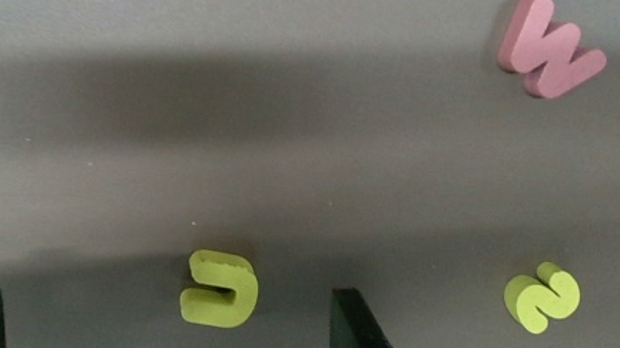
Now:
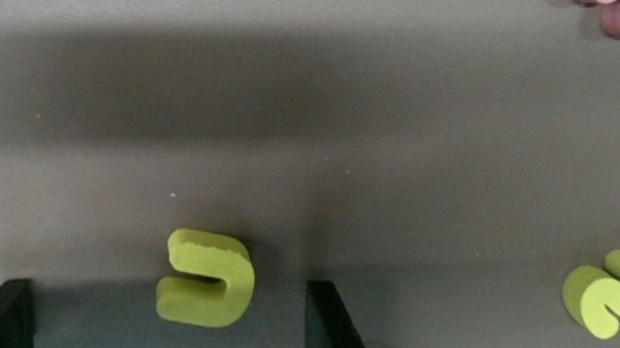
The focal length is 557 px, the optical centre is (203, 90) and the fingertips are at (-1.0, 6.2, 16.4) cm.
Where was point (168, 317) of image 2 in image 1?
[190, 320]
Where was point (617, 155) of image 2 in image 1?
[542, 186]
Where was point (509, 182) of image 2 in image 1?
[458, 207]
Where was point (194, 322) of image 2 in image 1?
[210, 324]
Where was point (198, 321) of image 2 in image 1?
[214, 323]
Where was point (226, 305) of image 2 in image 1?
[236, 310]
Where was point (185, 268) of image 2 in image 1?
[204, 281]
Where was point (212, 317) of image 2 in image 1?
[225, 319]
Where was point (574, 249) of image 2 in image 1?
[513, 262]
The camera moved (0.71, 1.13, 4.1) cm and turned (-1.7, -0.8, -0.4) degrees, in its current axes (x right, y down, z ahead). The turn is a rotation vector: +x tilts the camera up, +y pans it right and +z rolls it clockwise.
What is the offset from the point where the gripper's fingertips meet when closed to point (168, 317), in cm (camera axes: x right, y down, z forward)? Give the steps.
Match in image 1: (190, 320)
Lens distortion: small
With the camera's turn undone = (190, 320) rotated by (1.7, 0.8, 0.4) degrees = (196, 301)
Shift in x = 196 − 168 = 28 px
Pixels from centre = 196 − 203 = -7 px
Depth = (focal length × move right − pixels from centre × move ahead) / shift = (557 × 0.71 − (-7) × 4.1) / 28 = (395.47 − (-28.7)) / 28 = 424.17 / 28 = 15.1 cm
Right of the camera = (x − centre x) × depth / focal length = (168 − 203) × 15.1 / 557 = -0.9 cm
Down from the camera = (y − centre y) × depth / focal length = (317 − 90) × 15.1 / 557 = 6.2 cm
Offset = (right, down, depth) − fingertips = (-0.9, 6.2, 15.1) − (-1.0, 6.2, 16.4) = (0.1, 0.0, -1.3) cm
Would closing now pinch that exact spot? yes
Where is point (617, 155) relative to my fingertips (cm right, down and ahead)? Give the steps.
Match in image 1: (542, 186)
Lens distortion: small
With the camera's turn undone = (542, 186) rotated by (1.7, 0.8, 0.4) degrees = (550, 172)
Shift in x = 550 − 617 = -67 px
Pixels from centre = 550 − 203 = 347 px
Depth = (focal length × move right − pixels from centre × move ahead) / shift = (557 × 0.71 − 347 × 4.1) / (-67) = (395.47 − 1422.7) / (-67) = -1027.23 / (-67) = 15.3 cm
Right of the camera ≈ 11.6 cm
Down from the camera ≈ 1.8 cm
Offset = (right, down, depth) − fingertips = (11.6, 1.8, 15.3) − (-1.0, 6.2, 16.4) = (12.6, -4.4, -1.1) cm
Would closing now pinch that exact spot? no
